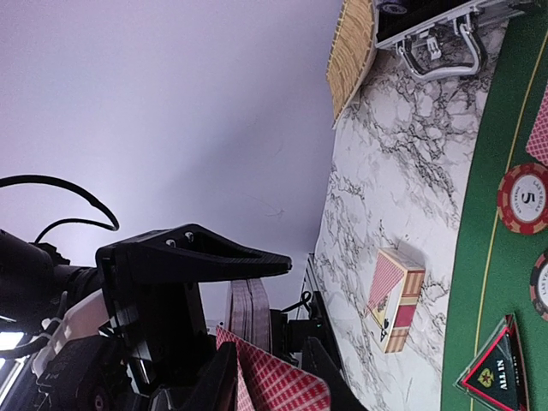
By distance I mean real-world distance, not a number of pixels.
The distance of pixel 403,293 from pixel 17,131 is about eight hundred eighteen millimetres.
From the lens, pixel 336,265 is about four hundred eighty-six millimetres away.
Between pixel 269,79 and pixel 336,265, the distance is three hundred sixty-six millimetres.
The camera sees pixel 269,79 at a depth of five hundred thirty-five millimetres.
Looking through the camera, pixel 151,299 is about one hundred forty-six millimetres away.
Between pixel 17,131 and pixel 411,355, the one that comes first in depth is pixel 411,355.
